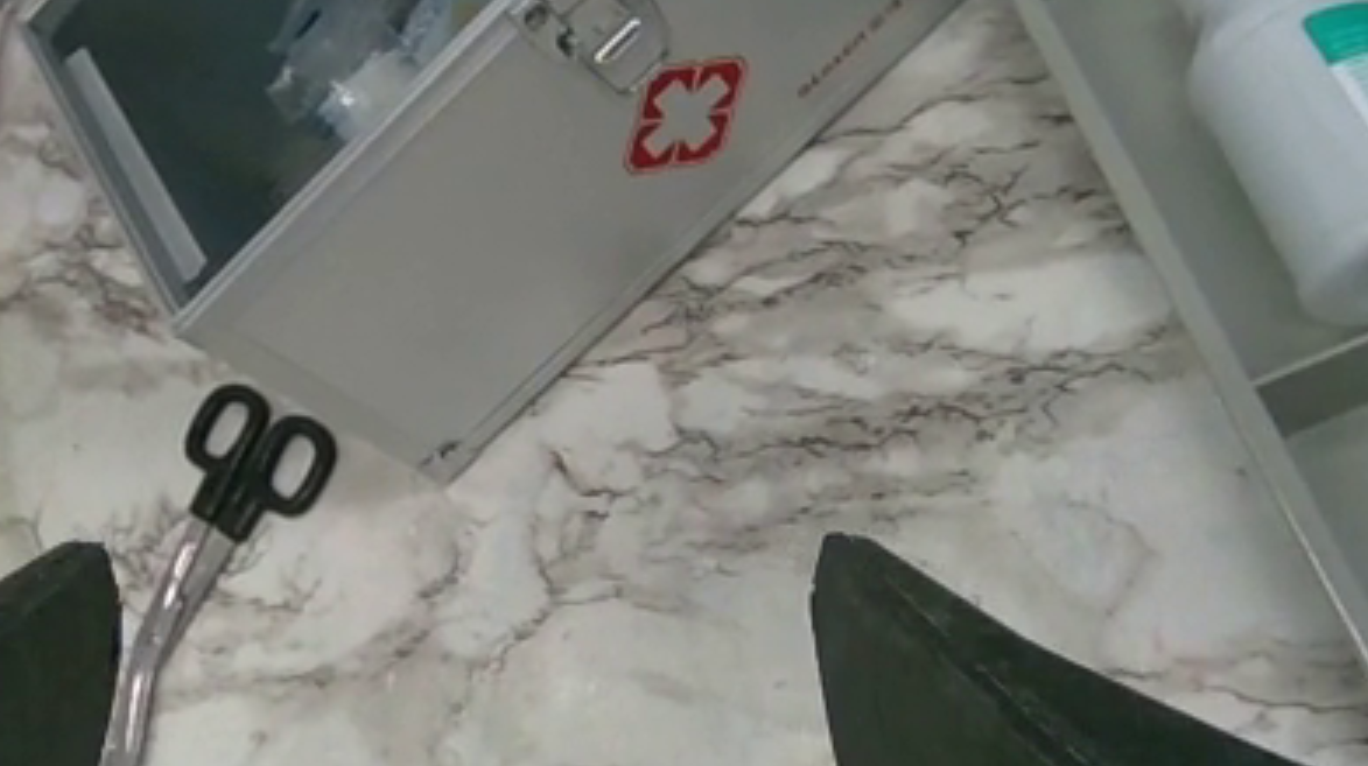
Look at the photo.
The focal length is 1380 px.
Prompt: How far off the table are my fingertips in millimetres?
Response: 209 millimetres

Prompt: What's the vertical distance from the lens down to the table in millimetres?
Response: 330 millimetres

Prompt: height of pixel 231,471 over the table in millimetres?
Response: 0 millimetres

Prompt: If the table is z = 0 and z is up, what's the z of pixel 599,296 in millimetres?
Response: 17 millimetres

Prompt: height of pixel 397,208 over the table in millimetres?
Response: 97 millimetres

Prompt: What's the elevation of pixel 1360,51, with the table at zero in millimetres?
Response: 46 millimetres

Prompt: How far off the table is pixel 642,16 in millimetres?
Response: 92 millimetres

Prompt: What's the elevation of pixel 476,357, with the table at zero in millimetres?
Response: 34 millimetres

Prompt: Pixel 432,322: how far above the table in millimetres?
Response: 58 millimetres

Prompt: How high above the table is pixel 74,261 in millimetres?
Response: 0 millimetres

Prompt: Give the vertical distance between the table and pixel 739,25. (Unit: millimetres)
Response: 60 millimetres

